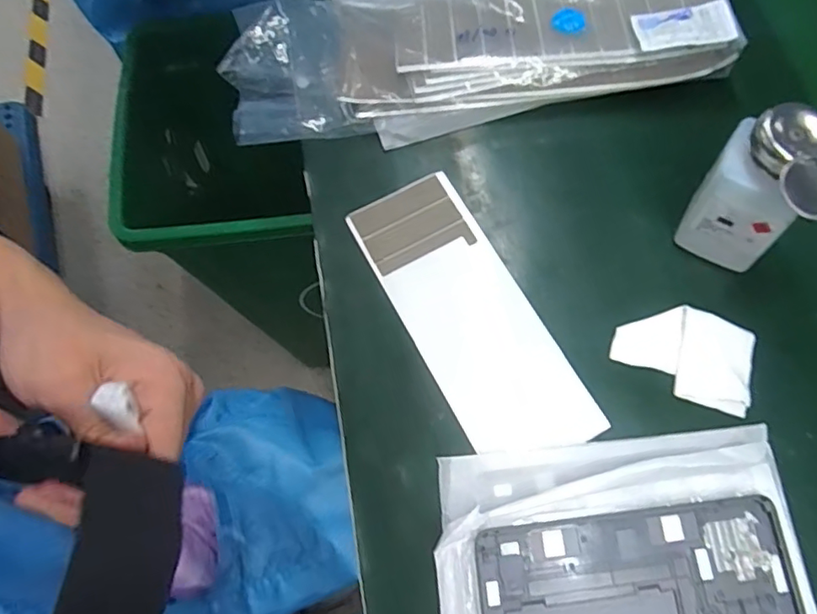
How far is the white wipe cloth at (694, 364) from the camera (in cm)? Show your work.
Endpoints: (615, 331), (751, 377)
Real span ≈ 9.3 cm
Apparent span = √((751 − 615)² + (377 − 331)²) = 144 px
Focal length ≈ 550 px
Depth = focal length × real span / apparent span = 550 × 9.3 / 144 = 35.5 cm
